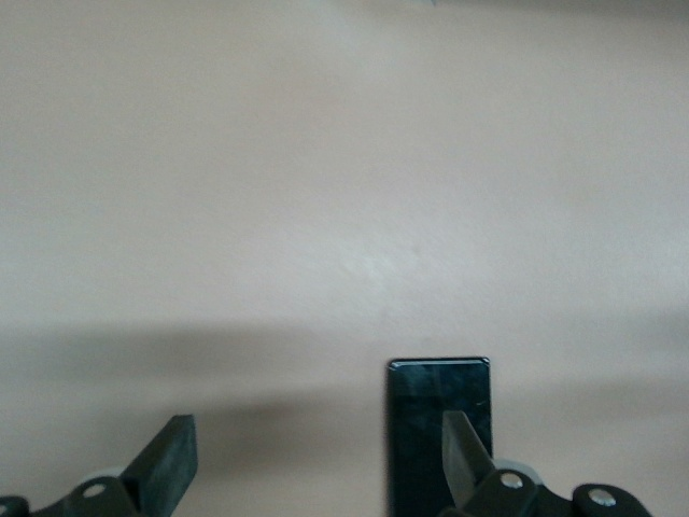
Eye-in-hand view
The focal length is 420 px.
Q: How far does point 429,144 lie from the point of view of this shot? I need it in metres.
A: approx. 0.307 metres
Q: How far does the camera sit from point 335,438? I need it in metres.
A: approx. 0.276 metres
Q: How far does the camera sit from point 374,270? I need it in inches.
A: approx. 11.5 inches
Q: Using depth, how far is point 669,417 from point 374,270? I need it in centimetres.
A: approx. 25.3 centimetres
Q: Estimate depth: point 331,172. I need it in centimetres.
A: approx. 29.3 centimetres
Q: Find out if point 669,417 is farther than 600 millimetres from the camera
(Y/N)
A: N
